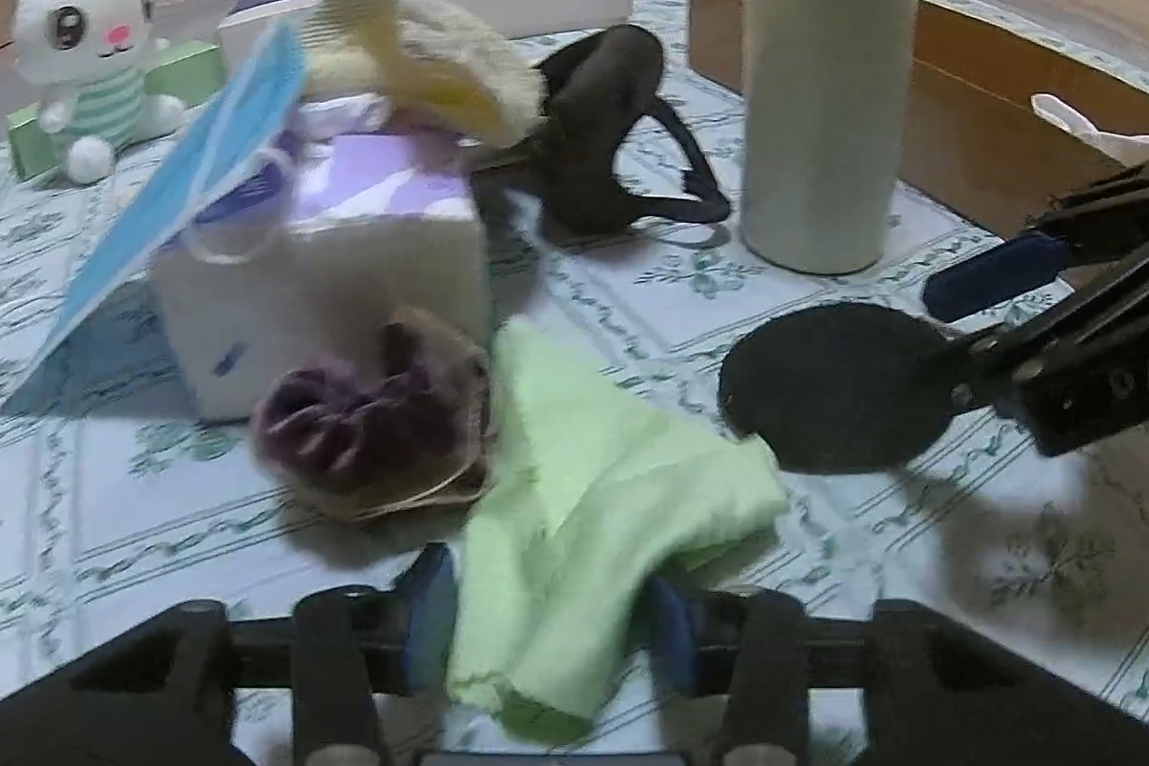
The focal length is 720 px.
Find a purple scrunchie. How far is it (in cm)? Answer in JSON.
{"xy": [372, 433], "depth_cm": 15.7}
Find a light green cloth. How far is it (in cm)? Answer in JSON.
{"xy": [601, 518], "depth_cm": 14.5}
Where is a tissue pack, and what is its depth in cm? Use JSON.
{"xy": [344, 261], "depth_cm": 18.5}
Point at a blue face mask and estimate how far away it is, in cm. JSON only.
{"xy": [191, 185], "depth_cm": 17.5}
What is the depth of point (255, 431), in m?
0.159
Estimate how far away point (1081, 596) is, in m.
0.149
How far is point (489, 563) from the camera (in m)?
0.154
